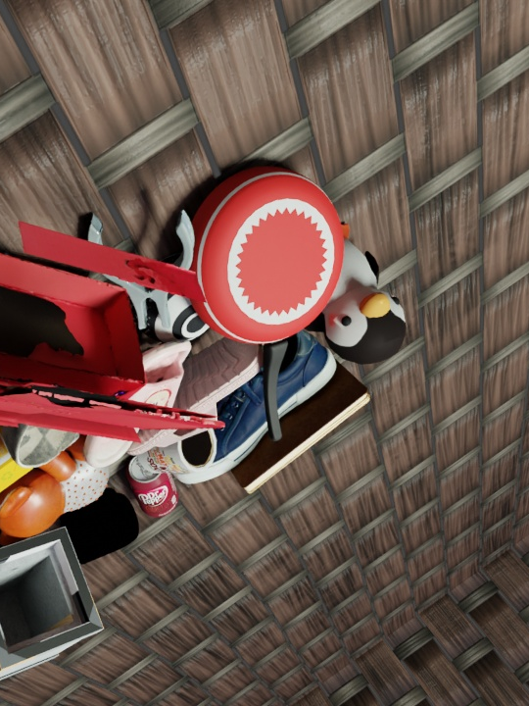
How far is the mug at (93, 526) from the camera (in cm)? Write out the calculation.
Edges: (72, 543), (134, 507)
Actual size: about 10.7 cm
Apparent size = sqrt((134 - 72)^2 + (543 - 507)^2) = 72 px
Focal length: about 900 px
Depth = focal length * actual size / apparent size = 900 * 10.7 / 72 = 133.8 cm
